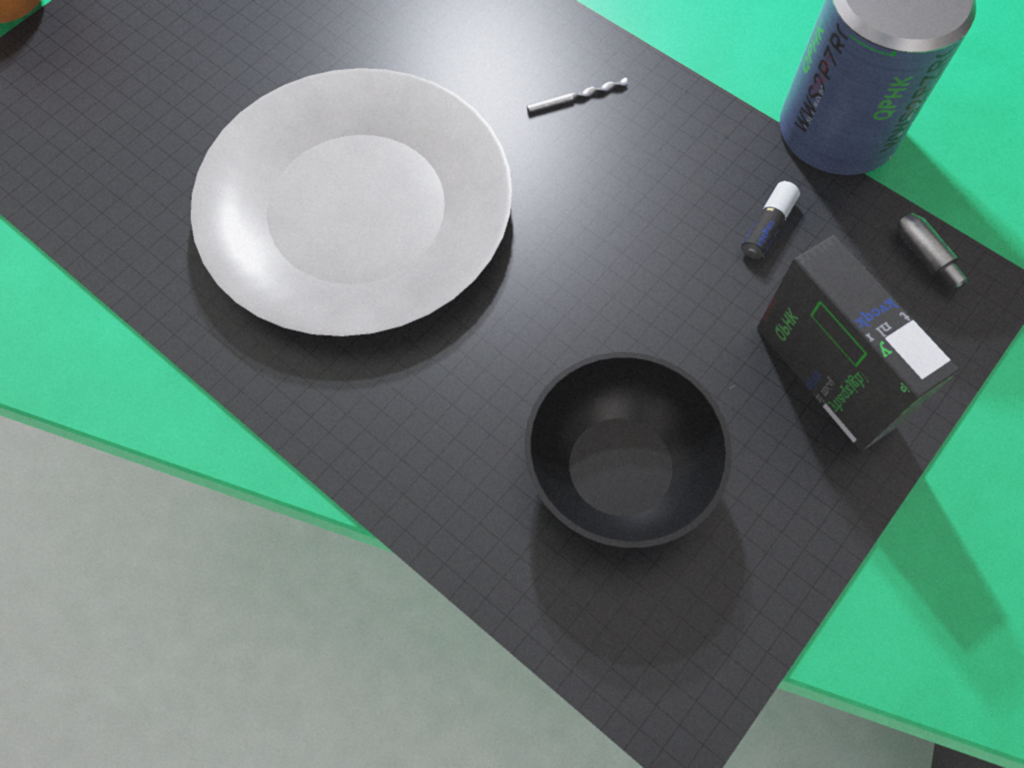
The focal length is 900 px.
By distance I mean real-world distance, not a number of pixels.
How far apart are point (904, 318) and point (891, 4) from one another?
0.546 ft

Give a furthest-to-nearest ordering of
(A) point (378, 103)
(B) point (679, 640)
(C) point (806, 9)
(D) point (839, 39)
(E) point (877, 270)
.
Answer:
(C) point (806, 9)
(A) point (378, 103)
(E) point (877, 270)
(D) point (839, 39)
(B) point (679, 640)

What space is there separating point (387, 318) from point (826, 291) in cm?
22.8

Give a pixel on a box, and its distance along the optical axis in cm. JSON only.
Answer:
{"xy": [852, 343], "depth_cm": 43.3}

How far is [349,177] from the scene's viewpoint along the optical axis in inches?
21.50

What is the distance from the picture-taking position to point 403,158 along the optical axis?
0.552m

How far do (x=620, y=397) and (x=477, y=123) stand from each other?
7.67 inches

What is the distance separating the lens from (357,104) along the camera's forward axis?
22.02 inches

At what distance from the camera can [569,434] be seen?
476mm

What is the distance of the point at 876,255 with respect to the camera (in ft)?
1.729

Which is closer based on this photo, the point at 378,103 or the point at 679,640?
the point at 679,640

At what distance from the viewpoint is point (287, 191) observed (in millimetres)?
542

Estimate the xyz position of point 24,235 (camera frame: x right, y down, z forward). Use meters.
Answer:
(-0.292, -0.089, 0.538)

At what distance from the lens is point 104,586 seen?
1.303 meters

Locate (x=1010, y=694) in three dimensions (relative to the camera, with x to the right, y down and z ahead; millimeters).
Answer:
(240, 149, 431)

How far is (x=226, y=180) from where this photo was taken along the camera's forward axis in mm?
534

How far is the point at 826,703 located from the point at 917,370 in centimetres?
17.3

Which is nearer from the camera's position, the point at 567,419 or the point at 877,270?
the point at 567,419
